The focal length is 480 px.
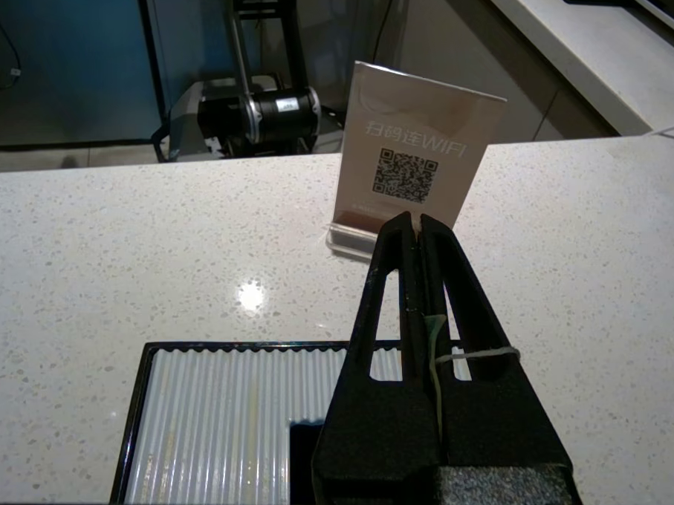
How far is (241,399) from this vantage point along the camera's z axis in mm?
170

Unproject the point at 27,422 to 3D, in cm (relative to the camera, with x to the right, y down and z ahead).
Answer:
(-18.3, 10.1, 30.0)

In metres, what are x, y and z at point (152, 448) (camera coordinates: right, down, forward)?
(-0.057, 0.061, 0.155)

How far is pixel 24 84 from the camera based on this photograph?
1.516m

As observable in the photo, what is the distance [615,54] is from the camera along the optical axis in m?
0.751

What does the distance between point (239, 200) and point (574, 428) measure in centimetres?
33.4

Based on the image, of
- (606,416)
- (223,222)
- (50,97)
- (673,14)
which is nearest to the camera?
(606,416)

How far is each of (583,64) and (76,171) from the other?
2.324ft

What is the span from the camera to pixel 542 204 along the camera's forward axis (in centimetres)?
49.0

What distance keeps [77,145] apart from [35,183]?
1.491 m

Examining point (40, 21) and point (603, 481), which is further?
point (40, 21)

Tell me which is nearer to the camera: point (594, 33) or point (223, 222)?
point (223, 222)

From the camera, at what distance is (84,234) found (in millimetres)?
400

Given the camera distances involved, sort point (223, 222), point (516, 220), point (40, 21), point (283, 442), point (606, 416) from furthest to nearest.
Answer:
point (40, 21) > point (516, 220) > point (223, 222) > point (606, 416) > point (283, 442)

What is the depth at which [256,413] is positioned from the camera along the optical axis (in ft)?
0.548

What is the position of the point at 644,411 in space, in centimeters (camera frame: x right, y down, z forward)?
(23.8, 12.3, 35.1)

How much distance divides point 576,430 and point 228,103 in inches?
57.51

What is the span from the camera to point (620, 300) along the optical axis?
418mm

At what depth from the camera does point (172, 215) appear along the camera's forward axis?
426 millimetres

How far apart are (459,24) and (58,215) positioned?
38.66 inches

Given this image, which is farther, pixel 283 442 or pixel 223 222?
pixel 223 222

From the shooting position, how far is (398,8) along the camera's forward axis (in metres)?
1.403

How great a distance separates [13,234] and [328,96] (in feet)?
5.362
